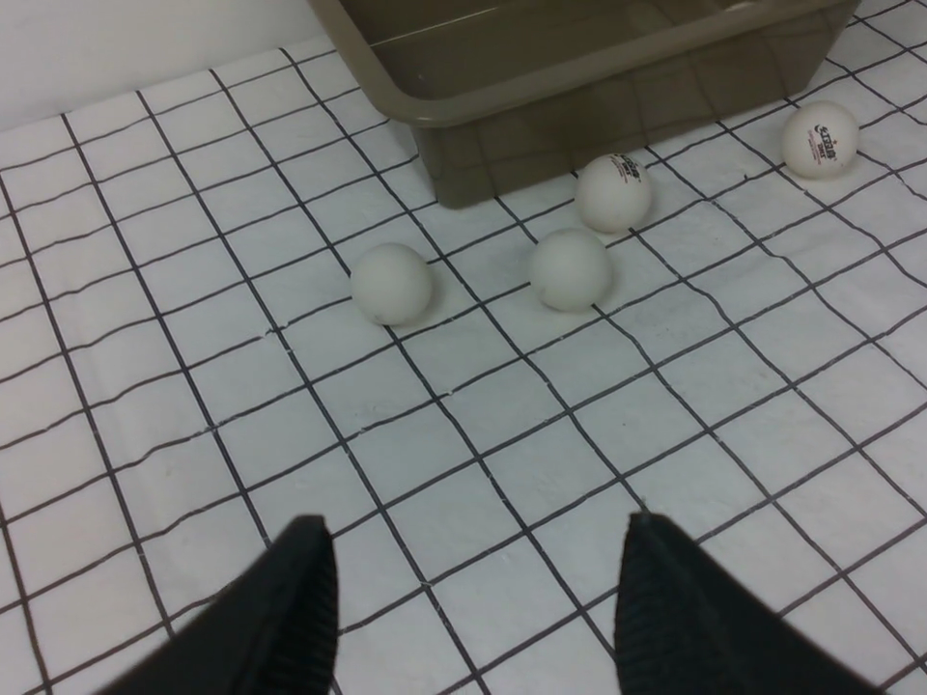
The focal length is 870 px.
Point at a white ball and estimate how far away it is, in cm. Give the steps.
Location: (391, 276)
Edge pixels: (391, 242), (391, 324)
Apparent size = 324 - 242 = 82 px
True size ~ 4.0 cm
Distance from the camera = focal length * true size / apparent size = 870 * 4.0 / 82 = 42.4 cm
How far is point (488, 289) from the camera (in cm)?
44.8
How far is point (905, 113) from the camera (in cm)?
52.0
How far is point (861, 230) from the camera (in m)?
0.461
